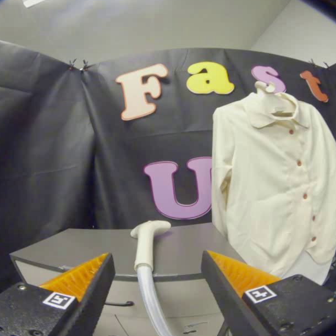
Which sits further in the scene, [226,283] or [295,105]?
[295,105]

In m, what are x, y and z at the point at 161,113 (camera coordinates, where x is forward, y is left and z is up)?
(0.785, 0.028, 0.284)

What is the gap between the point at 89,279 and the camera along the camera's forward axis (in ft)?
0.28

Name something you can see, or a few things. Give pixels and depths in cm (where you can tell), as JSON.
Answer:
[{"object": "grey cabinet", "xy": [88, 249], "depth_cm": 36.0}, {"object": "translucent white hose", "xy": [157, 315]}, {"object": "dark handle", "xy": [124, 304]}, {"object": "white hanger", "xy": [270, 92]}]

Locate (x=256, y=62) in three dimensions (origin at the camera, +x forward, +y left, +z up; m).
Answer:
(0.785, -0.527, 0.720)

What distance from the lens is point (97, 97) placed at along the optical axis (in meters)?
0.80

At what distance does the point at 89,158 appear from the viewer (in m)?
0.75

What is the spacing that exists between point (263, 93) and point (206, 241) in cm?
49.6

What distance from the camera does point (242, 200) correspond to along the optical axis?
40.1 cm

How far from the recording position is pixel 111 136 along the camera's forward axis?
31.12 inches

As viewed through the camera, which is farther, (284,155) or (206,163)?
(206,163)

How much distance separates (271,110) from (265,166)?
182mm

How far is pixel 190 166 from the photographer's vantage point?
751mm

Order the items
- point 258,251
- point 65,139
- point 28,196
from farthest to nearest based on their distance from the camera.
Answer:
point 65,139 → point 28,196 → point 258,251

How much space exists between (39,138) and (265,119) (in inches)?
31.63

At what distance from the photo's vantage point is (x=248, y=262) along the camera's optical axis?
351mm

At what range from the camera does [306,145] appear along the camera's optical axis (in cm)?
39.0

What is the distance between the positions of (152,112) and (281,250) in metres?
0.77
